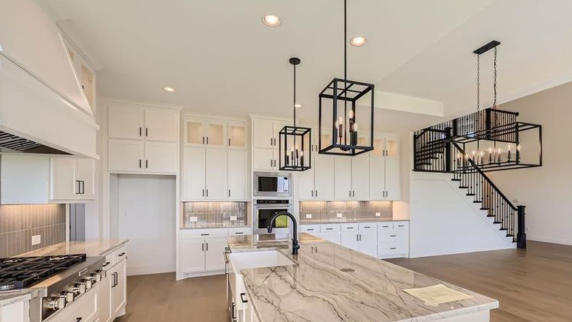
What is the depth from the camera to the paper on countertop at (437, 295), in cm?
146.1
